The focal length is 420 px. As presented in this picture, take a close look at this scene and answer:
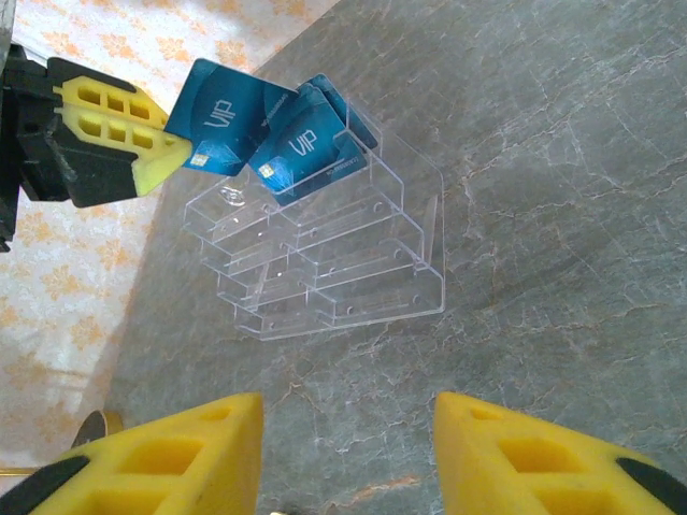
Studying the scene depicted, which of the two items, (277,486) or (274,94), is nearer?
(274,94)

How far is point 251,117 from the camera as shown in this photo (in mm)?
235

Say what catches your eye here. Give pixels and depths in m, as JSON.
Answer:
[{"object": "slotted cards", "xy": [306, 145], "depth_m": 0.264}, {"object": "held card", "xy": [220, 129], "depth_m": 0.234}]

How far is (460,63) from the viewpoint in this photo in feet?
1.070

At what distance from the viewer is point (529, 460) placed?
72 millimetres

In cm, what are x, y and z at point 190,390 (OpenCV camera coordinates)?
(-16.6, 14.5, 45.8)

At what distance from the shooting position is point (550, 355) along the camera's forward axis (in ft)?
0.689

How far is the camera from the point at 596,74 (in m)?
0.242

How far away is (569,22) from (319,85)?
6.80 inches

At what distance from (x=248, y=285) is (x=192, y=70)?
0.239m

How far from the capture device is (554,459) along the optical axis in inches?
2.74

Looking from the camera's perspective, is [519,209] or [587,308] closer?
[587,308]

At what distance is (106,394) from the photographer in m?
0.639

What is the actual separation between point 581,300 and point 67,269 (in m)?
0.771

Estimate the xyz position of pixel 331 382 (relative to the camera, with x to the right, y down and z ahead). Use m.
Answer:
(-0.009, 0.093, 0.313)

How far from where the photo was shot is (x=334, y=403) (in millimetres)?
303

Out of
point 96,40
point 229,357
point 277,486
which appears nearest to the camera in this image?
point 277,486

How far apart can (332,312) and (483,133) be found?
6.81 inches
